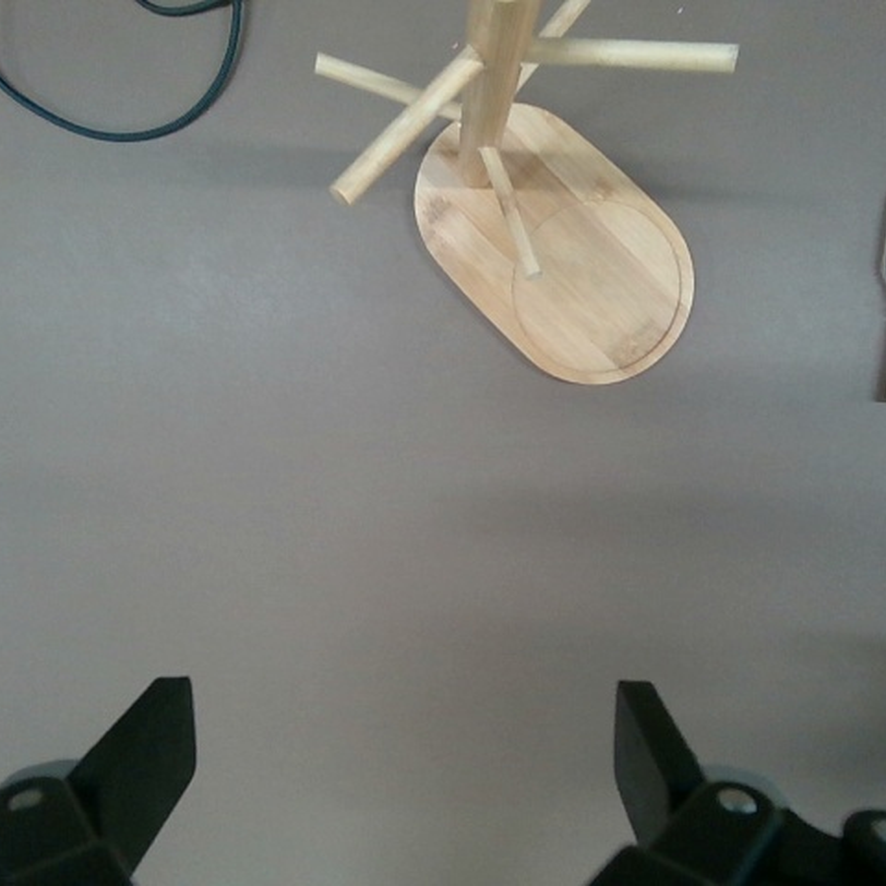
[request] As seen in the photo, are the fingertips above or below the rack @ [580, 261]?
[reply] below
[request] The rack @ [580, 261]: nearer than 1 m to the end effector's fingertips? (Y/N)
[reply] Y
